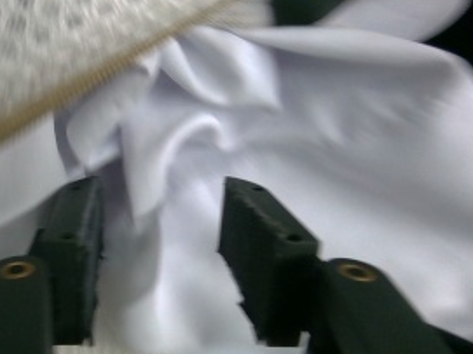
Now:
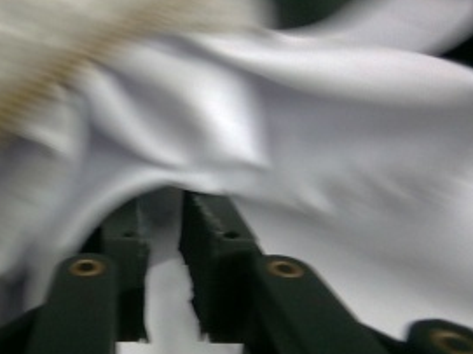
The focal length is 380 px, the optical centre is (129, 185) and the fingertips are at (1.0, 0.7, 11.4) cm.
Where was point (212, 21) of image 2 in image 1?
[231, 20]
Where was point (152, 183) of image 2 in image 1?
[199, 127]
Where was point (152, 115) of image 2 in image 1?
[207, 72]
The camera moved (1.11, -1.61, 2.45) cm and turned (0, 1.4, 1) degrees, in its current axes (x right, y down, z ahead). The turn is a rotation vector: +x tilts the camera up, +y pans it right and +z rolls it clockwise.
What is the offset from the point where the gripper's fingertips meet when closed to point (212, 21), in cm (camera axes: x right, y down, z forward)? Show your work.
Same point in image 1: (231, 20)
Lens distortion: too large to triangulate
Estimated depth ~ 10.2 cm
Right of the camera = (x - centre x) * depth / focal length = (212 - 129) * 10.2 / 380 = 2.2 cm
Down from the camera = (y - centre y) * depth / focal length = (21 - 185) * 10.2 / 380 = -4.4 cm
Offset = (right, down, depth) - fingertips = (2.2, -4.4, 10.2) - (1.0, 0.7, 11.4) = (1.2, -5.1, -1.2) cm
Between the fingers? no
